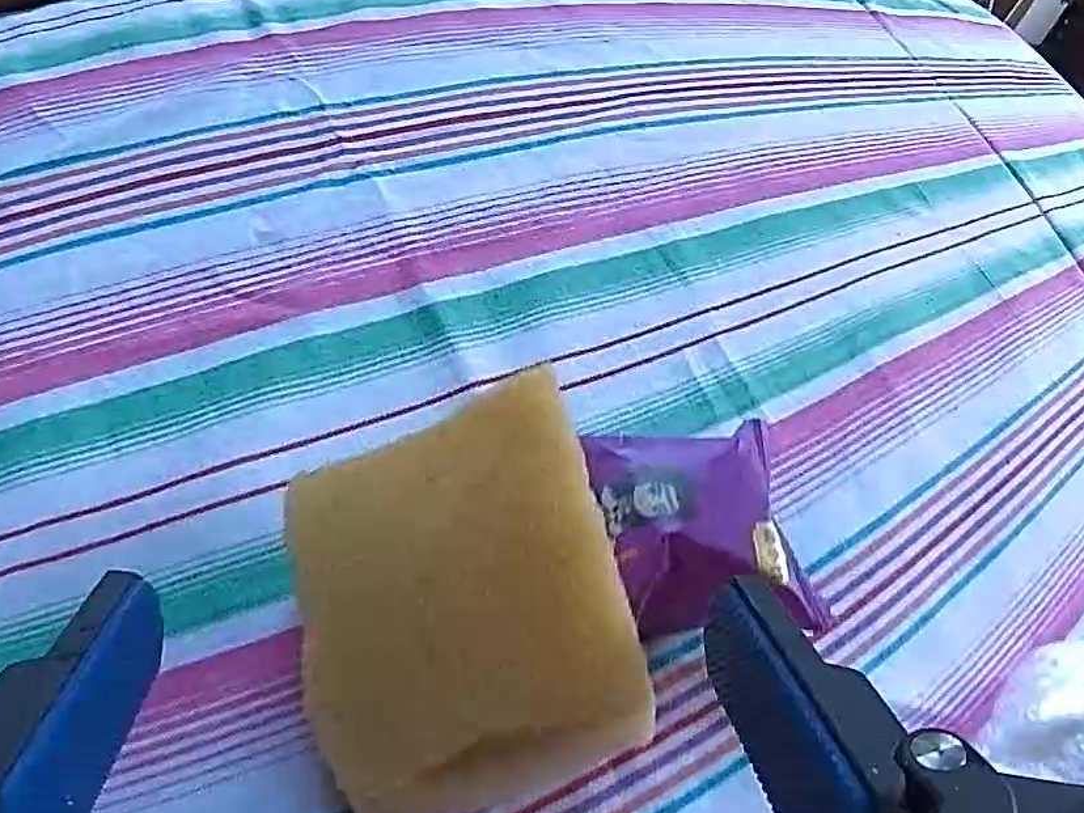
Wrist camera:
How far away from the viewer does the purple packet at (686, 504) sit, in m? about 0.158m
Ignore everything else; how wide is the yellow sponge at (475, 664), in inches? about 2.1in
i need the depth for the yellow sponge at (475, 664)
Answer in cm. about 11.9cm
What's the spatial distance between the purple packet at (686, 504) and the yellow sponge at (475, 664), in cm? about 6.3cm
